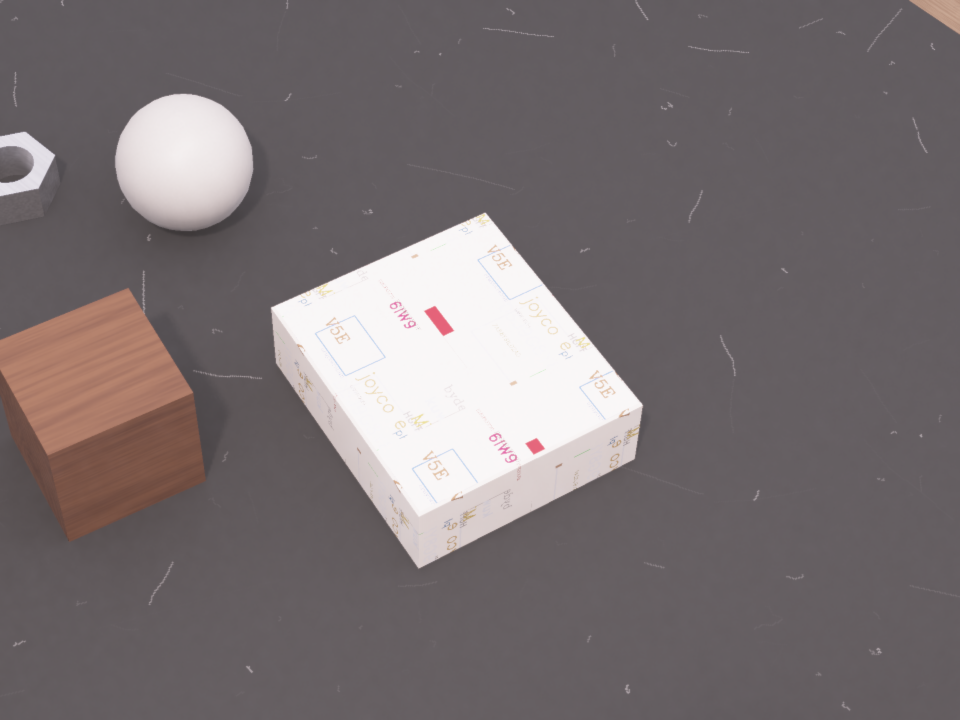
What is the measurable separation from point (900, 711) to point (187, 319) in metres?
0.243

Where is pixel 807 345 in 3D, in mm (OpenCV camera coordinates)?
(101, -4, 623)

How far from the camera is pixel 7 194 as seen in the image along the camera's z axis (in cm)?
63.5

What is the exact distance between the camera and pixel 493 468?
0.558 m

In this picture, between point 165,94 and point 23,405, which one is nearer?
point 23,405

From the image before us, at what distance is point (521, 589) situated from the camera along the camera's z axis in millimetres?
567

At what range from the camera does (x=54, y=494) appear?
22.02 inches

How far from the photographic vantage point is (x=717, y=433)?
602 mm

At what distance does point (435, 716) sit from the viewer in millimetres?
542

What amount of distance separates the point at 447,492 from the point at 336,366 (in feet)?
0.176

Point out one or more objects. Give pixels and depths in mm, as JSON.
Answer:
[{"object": "block", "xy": [100, 413], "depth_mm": 548}]

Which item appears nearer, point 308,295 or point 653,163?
point 308,295

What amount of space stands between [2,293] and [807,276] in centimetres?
25.3

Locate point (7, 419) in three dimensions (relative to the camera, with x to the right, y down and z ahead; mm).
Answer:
(-137, 17, 587)

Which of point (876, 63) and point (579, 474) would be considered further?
point (876, 63)

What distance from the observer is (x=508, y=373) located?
0.578m

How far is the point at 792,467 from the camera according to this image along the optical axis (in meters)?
0.595

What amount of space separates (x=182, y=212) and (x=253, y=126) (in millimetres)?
65
